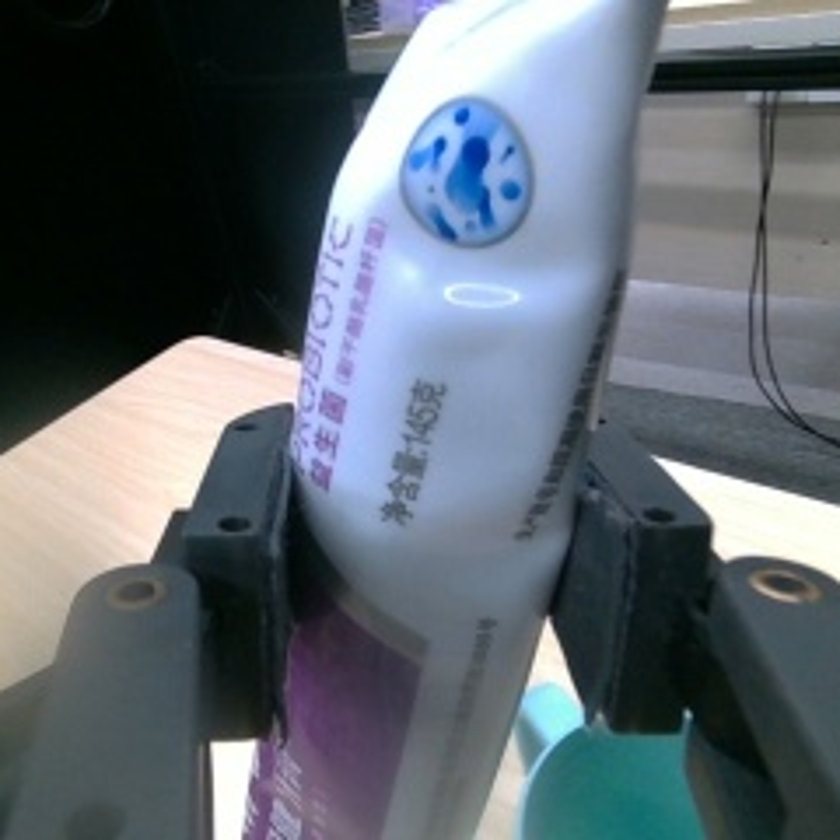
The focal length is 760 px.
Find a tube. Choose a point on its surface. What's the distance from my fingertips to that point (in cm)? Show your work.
Where the fingertips would meet: pixel (405, 463), depth ~ 11.2 cm
Tube: pixel (446, 435), depth ~ 7.5 cm
Forward = object depth - fingertip depth = 7.5 - 11.2 = -3.7 cm
Right of the fingertips ~ 0.1 cm
Down from the fingertips ~ -0.5 cm
Straight-line distance = sqrt(forward**2 + right**2 + down**2) = sqrt((-3.7)**2 + 0.1**2 + (-0.5)**2) = 3.7 cm
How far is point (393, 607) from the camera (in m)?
0.08
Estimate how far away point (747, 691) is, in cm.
6.3
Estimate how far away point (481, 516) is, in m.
0.08
